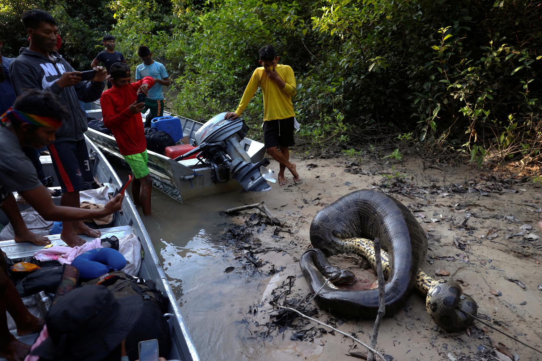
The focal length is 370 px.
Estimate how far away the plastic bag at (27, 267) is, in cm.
294.1
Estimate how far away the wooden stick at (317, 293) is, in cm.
349.4
